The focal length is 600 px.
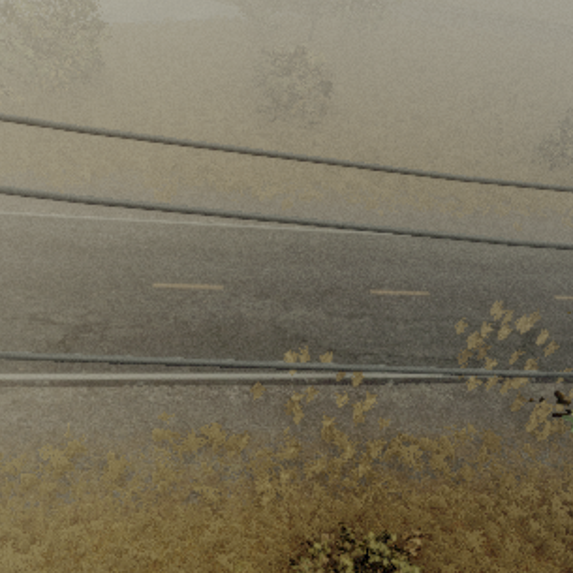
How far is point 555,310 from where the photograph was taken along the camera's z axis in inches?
860

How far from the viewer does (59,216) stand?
21792 mm

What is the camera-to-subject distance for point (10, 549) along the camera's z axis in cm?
1324

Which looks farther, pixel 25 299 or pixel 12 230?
pixel 12 230

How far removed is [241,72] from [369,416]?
22.9 meters

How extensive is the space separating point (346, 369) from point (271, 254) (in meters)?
17.3

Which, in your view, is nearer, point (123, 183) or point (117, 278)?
point (117, 278)

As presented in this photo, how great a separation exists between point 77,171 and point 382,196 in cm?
1252

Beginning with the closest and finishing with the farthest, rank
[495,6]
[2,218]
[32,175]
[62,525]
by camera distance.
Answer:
[62,525] → [2,218] → [32,175] → [495,6]

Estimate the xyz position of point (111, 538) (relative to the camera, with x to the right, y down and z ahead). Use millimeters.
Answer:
(-3959, 5764, 14122)

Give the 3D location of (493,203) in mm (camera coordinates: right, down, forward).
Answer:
(9658, -3853, 27345)

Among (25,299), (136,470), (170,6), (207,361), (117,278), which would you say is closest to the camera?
(207,361)

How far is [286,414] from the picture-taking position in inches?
668

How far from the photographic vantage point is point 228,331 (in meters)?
18.8

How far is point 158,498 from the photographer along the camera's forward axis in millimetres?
14826

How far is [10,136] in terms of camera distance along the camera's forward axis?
984 inches

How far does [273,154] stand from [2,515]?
11627mm

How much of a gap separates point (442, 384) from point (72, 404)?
10.8m

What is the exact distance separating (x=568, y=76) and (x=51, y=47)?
34619mm

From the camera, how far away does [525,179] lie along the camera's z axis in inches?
1163

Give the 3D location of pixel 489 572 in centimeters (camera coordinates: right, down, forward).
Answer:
(495, 691, 1436)

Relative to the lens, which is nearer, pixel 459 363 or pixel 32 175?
pixel 459 363
